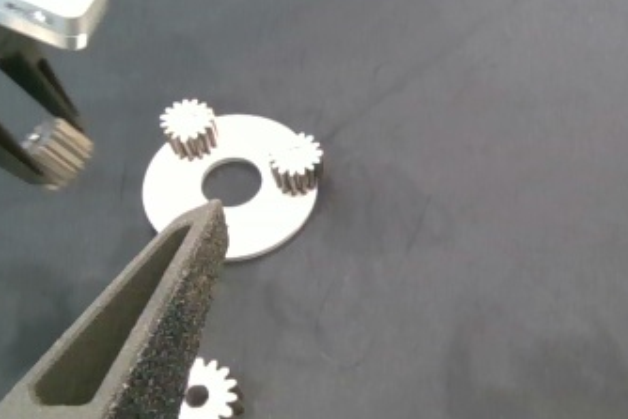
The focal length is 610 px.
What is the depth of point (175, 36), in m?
0.584
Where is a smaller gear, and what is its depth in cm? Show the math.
Position in the image: (296, 162)
Edge pixels: (276, 181), (321, 150)
Size in pixels = sqrt((321 - 276)^2 + (181 - 150)^2) = 55 px
Real size ≈ 4.2 cm
Depth = focal length * real size / size in pixels = 610 * 4.2 / 55 = 46.6 cm
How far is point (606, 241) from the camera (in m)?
0.498
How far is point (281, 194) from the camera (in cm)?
49.4
